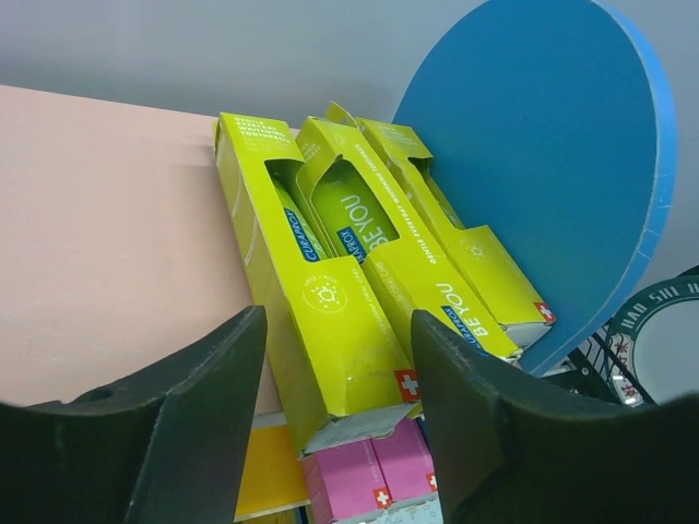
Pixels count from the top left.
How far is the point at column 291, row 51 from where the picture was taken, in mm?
276 mm or so.

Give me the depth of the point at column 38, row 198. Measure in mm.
Its depth is about 181 mm.

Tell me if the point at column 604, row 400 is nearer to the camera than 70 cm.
Yes

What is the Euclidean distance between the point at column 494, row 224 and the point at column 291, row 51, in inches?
Straight line: 7 in.

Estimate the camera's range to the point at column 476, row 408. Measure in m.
About 0.08 m from the camera.

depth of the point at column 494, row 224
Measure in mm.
It's 223 mm away.

